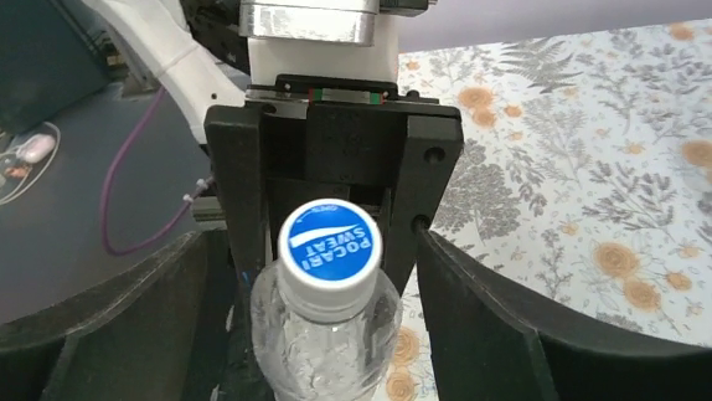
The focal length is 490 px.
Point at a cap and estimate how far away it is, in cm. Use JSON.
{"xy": [330, 238], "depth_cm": 13.8}
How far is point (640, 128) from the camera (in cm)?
58.6
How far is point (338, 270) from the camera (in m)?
0.133
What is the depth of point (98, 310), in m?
0.085
